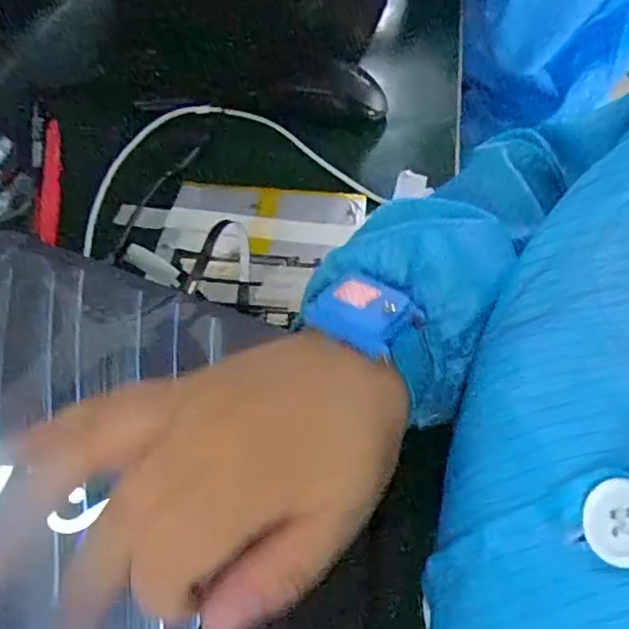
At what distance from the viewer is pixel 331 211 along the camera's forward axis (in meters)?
0.415

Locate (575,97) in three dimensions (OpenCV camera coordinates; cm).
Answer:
(31.8, -26.4, 75.7)

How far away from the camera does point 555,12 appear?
63.1 cm

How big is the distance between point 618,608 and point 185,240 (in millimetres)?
316

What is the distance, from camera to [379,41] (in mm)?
644

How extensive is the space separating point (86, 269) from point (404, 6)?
19.59 inches

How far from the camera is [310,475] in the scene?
0.193 metres

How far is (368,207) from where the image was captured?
427 mm

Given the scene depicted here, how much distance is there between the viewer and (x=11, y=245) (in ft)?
0.991

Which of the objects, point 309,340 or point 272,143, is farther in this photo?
point 272,143

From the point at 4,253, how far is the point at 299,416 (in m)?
0.186

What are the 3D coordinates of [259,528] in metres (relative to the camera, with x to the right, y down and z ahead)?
(-0.016, 0.062, 0.180)

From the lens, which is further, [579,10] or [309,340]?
[579,10]

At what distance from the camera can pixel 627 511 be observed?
145 millimetres

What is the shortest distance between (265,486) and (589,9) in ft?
2.117

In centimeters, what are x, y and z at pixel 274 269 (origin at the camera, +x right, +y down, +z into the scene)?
(-2.4, -2.7, 37.7)

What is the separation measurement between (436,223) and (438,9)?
48.2 centimetres

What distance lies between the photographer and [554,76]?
2.437ft

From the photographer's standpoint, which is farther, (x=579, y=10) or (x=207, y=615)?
(x=579, y=10)

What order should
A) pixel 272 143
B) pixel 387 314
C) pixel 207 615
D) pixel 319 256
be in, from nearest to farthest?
pixel 207 615
pixel 387 314
pixel 319 256
pixel 272 143

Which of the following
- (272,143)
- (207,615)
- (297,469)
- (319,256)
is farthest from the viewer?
(272,143)

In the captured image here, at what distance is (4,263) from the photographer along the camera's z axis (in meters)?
0.296
